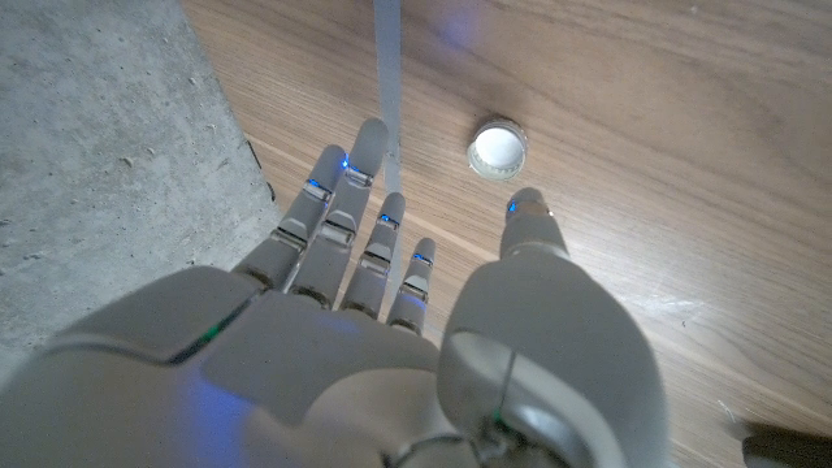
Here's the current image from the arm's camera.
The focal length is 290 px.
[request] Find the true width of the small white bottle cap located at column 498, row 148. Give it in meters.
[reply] approx. 0.036 meters
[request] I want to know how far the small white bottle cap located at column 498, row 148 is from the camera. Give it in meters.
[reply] approx. 0.198 meters
